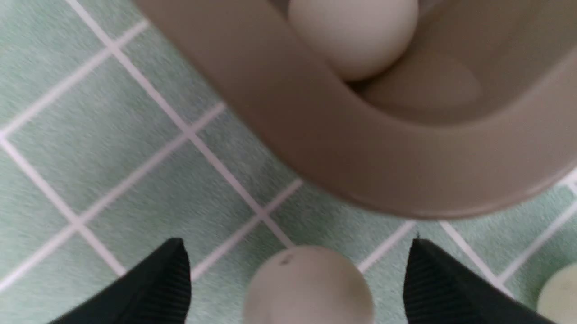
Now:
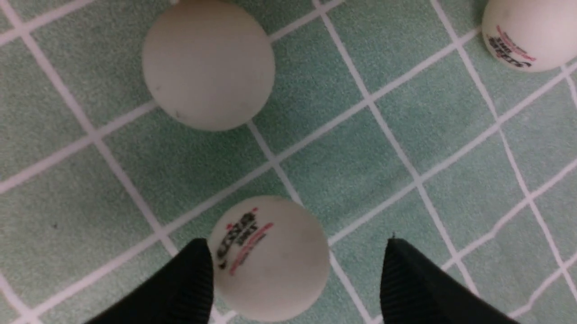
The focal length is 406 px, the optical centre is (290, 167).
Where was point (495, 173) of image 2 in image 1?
out of view
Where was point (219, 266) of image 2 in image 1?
moved
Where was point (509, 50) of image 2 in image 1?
out of view
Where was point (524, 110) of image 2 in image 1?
out of view
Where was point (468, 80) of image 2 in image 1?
out of view
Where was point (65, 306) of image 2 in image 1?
out of view
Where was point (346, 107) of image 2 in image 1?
out of view
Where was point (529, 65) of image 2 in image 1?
out of view
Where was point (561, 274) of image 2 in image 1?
out of view
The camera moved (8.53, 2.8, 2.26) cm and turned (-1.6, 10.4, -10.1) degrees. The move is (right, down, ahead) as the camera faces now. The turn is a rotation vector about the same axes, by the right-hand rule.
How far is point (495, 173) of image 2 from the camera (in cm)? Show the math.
Same point in image 1: out of view, so can't triangulate
Estimated depth ≈ 18.5 cm
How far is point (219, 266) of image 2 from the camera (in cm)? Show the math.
Same point in image 1: it moved, so can't triangulate
Estimated depth ≈ 11.8 cm
